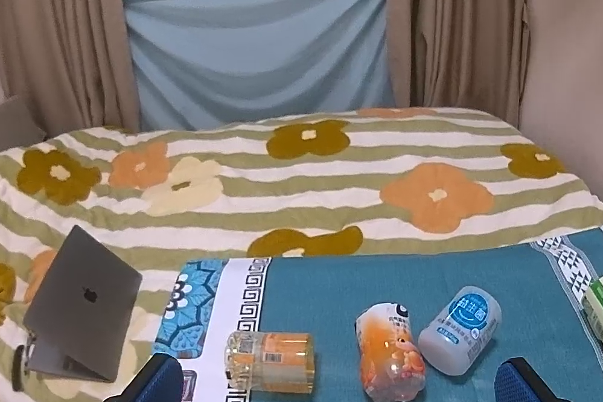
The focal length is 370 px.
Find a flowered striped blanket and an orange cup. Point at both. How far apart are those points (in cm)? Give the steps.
Flowered striped blanket: at (236, 183), depth ≈ 97.3 cm
Orange cup: at (391, 358), depth ≈ 31.0 cm
Difference in the image plane ≈ 43.1 cm
Depth difference = 97.3 - 31.0 = 66.3 cm
Total distance = √(difference in the image plane² + depth difference²) = √(43.1² + 66.3²) = 79.1 cm
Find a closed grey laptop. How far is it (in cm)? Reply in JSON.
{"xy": [82, 305], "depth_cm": 58.0}
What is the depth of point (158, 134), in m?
1.19
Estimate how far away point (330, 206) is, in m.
0.89
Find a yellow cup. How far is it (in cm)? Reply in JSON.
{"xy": [271, 361], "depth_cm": 31.7}
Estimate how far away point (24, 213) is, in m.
0.78
